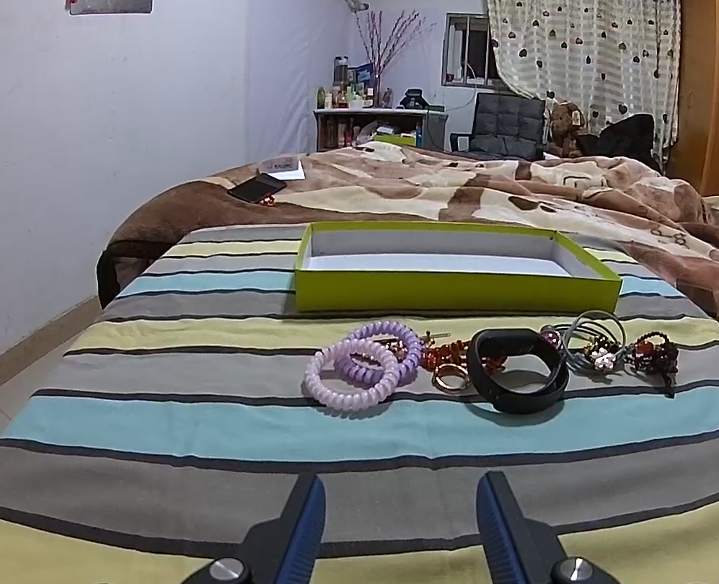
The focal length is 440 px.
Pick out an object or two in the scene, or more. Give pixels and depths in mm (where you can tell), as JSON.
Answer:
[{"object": "black wristband", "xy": [518, 373], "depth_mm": 265}, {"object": "flower", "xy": [606, 363], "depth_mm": 253}, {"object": "striped cloth", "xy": [189, 423], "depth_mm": 219}, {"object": "empty lime-green box", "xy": [456, 291], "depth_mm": 340}, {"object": "dark beaded bracelet", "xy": [654, 356]}, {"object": "phone", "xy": [259, 189], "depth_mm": 1021}]

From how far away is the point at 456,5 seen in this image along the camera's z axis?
8.092 ft

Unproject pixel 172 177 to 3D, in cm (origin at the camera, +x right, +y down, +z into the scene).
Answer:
(-80.2, -51.8, 175.8)

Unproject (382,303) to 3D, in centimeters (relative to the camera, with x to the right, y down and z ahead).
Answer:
(1.8, 0.9, 34.3)

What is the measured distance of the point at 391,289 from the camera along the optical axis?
339mm

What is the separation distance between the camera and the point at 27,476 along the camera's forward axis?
0.17 metres

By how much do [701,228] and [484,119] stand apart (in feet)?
6.00

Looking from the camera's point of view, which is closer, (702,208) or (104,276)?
(104,276)

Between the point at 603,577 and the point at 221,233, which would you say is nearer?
the point at 603,577

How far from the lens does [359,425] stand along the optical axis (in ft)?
0.72

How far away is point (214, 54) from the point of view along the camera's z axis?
178.8cm

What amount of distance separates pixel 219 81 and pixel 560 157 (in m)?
1.91

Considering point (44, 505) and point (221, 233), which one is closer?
point (44, 505)

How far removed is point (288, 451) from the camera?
0.20 metres

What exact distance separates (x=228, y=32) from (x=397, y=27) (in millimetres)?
1346

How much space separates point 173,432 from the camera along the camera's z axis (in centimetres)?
21.1

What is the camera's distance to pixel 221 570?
0.07m

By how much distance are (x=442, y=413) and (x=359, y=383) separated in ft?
0.18
